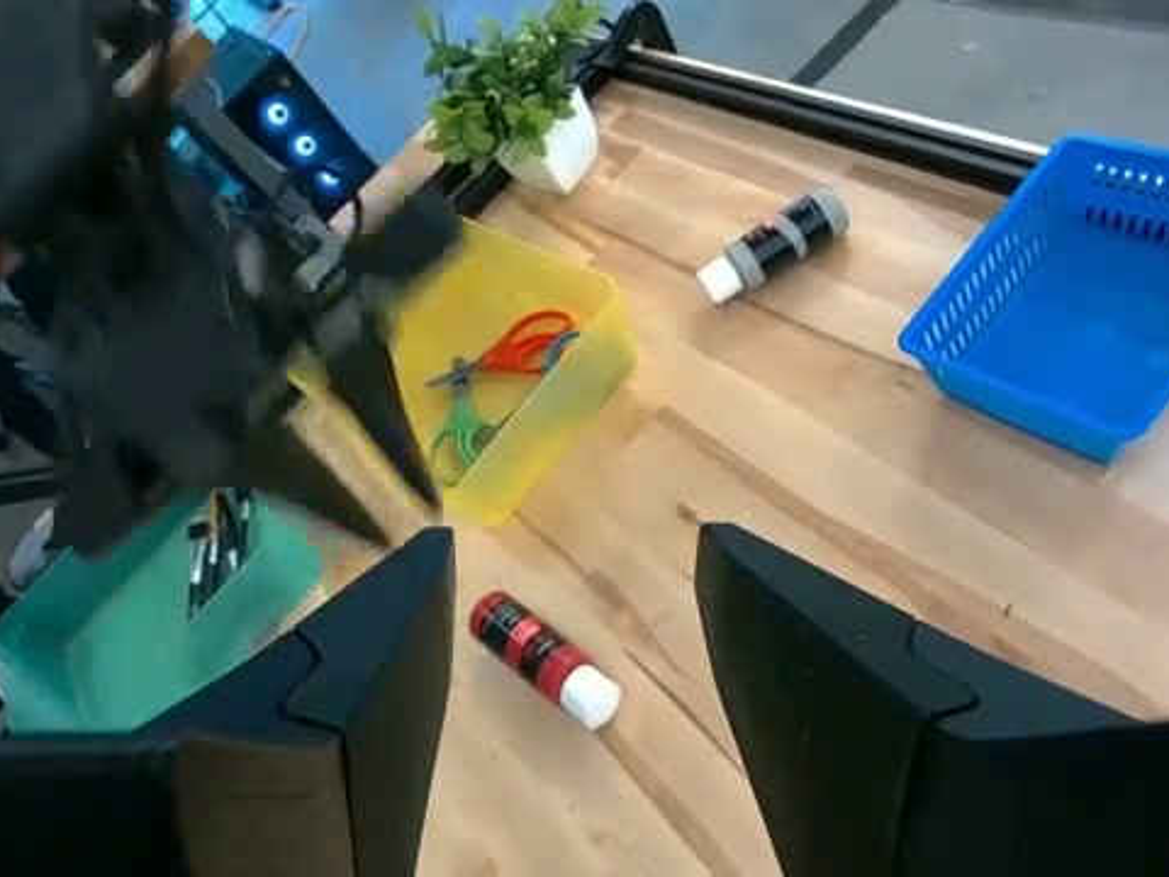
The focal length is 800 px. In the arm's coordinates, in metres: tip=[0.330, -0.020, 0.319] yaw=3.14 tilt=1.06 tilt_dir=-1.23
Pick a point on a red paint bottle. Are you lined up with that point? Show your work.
Red paint bottle: at (507, 629)
Where the gripper would land, going straight down: (937, 847)
Error right in the picture: about -0.192 m
Error up in the picture: about 0.123 m
Picture right, in the arm's axes = (cos(yaw), sin(yaw)) = (cos(3.14), sin(3.14)) = (-1.000, 0.002)
Picture up, in the arm's axes = (-sin(yaw), cos(yaw)) = (-0.002, -1.000)
Move = error right * picture right + error up * picture up = -0.192 * (-1.000, 0.002) + 0.123 * (-0.002, -1.000) = (0.192, -0.123) m
Target = tip + move = (0.330, -0.020) + (0.192, -0.123) = (0.522, -0.143) m
Distance to move = sqrt(0.192^2 + (-0.123)^2) = 0.228 m
Lined up (within 0.02 m)? 0.228 >= 0.02, so no
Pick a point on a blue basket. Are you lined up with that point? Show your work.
Blue basket: at (1065, 330)
Where the gripper would land, going straight down: (937, 847)
Error right in the picture: about 0.131 m
Error up in the picture: about 0.239 m
Picture right, in the arm's axes = (cos(yaw), sin(yaw)) = (cos(3.14), sin(3.14)) = (-1.000, 0.002)
Picture up, in the arm's axes = (-sin(yaw), cos(yaw)) = (-0.002, -1.000)
Move = error right * picture right + error up * picture up = 0.131 * (-1.000, 0.002) + 0.239 * (-0.002, -1.000) = (-0.131, -0.239) m
Target = tip + move = (0.330, -0.020) + (-0.131, -0.239) = (0.199, -0.259) m
Distance to move = sqrt((-0.131)^2 + (-0.239)^2) = 0.273 m
Lined up (within 0.02 m)? 0.273 >= 0.02, so no
